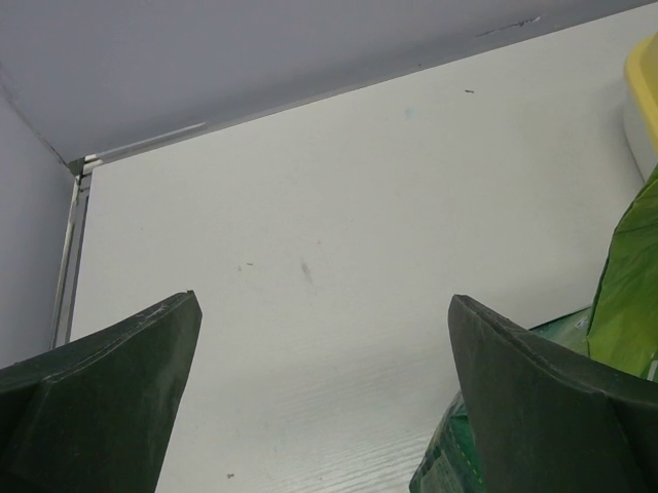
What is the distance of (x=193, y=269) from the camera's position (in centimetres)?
50.4

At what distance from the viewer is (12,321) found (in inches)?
19.10

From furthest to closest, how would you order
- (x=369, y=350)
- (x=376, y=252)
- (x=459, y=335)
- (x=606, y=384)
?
(x=376, y=252) > (x=369, y=350) > (x=459, y=335) > (x=606, y=384)

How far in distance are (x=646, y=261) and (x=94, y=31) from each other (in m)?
0.61

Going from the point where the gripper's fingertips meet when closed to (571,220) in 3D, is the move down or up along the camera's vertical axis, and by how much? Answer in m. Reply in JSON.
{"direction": "up", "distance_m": 0.045}

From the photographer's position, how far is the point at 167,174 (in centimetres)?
60.2

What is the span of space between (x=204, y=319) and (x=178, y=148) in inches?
11.01

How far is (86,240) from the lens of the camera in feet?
1.85

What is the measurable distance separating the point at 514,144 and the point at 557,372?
489 mm

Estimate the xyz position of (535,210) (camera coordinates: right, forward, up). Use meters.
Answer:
(0.215, 0.459, 0.038)

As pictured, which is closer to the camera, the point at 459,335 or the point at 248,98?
the point at 459,335

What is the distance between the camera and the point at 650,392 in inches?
2.64

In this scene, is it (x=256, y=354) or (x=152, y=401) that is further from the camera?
(x=256, y=354)

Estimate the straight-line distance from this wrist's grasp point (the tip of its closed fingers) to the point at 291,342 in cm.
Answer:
29.4

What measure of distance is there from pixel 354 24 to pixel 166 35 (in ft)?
0.79

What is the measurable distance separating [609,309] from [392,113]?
1.544ft

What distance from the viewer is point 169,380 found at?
4.85 inches

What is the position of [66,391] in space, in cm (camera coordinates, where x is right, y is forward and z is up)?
(-4.6, 7.8, -2.5)

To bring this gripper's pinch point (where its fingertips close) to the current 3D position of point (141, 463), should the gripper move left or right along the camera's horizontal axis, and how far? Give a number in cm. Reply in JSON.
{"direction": "left", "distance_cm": 4.4}

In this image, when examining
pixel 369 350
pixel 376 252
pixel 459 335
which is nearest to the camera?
pixel 459 335

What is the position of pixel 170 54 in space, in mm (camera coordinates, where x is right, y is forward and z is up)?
(-204, 578, 246)

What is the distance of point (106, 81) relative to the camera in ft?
1.94

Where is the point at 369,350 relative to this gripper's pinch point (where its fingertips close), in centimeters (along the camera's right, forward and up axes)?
(3.9, 26.1, -7.8)

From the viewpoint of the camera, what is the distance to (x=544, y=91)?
552 millimetres

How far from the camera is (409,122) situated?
0.57 m

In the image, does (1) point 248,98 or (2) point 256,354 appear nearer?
(2) point 256,354
